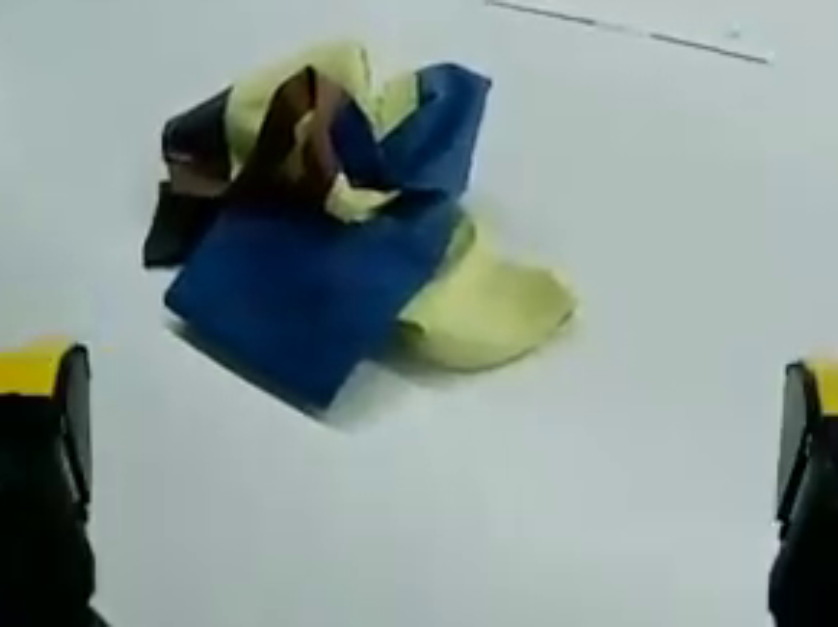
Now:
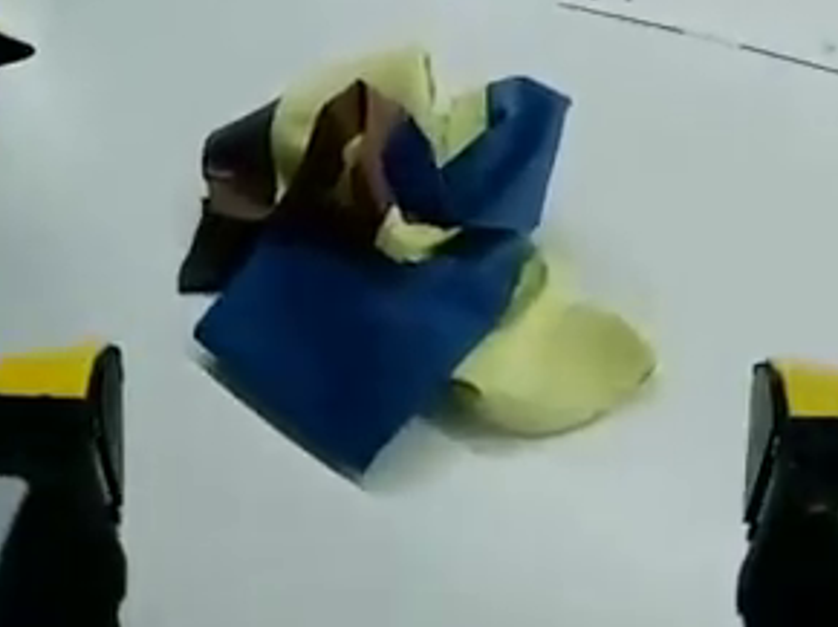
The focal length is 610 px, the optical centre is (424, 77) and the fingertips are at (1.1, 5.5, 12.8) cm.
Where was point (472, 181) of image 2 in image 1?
[406, 152]
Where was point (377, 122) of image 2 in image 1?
[325, 101]
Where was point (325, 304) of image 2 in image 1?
[281, 264]
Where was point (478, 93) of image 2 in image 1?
[408, 78]
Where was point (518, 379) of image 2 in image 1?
[456, 322]
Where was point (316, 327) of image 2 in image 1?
[274, 285]
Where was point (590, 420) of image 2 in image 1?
[519, 356]
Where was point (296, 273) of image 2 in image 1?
[254, 239]
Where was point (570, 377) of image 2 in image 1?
[502, 320]
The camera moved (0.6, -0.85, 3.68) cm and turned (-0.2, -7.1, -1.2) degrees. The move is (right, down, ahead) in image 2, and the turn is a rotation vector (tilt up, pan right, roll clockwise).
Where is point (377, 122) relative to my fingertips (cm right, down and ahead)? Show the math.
In image 1: (325, 101)
Lens distortion: small
Without the rotation = (325, 101) rotated by (0.2, 7.1, 1.2) degrees = (401, 97)
Shift in y = 97 − 122 = -25 px
Pixels from centre = 97 − 77 = 20 px
Depth = (focal length × move down − pixels from centre × move ahead) ÷ shift = (610 × (-0.85) − 20 × 3.68) ÷ (-25) = (-518.5 − 73.6) ÷ (-25) = -592.1 ÷ (-25) = 23.7 cm
Right of the camera = (x − centre x) × depth ÷ focal length = (377 − 424) × 23.7 ÷ 610 = -1.8 cm
Down from the camera = (y − centre y) × depth ÷ focal length = (122 − 77) × 23.7 ÷ 610 = 1.7 cm
Offset = (right, down, depth) − fingertips = (-1.8, 1.7, 23.7) − (1.1, 5.5, 12.8) = (-2.9, -3.8, 10.9) cm
Would the fingertips close on that exact spot? no
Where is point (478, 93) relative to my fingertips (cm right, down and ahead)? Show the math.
In image 1: (408, 78)
Lens distortion: small
Without the rotation = (408, 78) rotated by (0.2, 7.1, 1.2) degrees = (484, 76)
Shift in y = 76 − 93 = -17 px
Pixels from centre = 76 − 77 = -1 px
Depth = (focal length × move down − pixels from centre × move ahead) ÷ shift = (610 × (-0.85) − (-1) × 3.68) ÷ (-17) = (-518.5 − (-3.68)) ÷ (-17) = -514.82 ÷ (-17) = 30.3 cm
Right of the camera = (x − centre x) × depth ÷ focal length = (478 − 424) × 30.3 ÷ 610 = 2.7 cm
Down from the camera = (y − centre y) × depth ÷ focal length = (93 − 77) × 30.3 ÷ 610 = 0.8 cm
Offset = (right, down, depth) − fingertips = (2.7, 0.8, 30.3) − (1.1, 5.5, 12.8) = (1.6, -4.7, 17.5) cm
Would the fingertips close on that exact spot? no
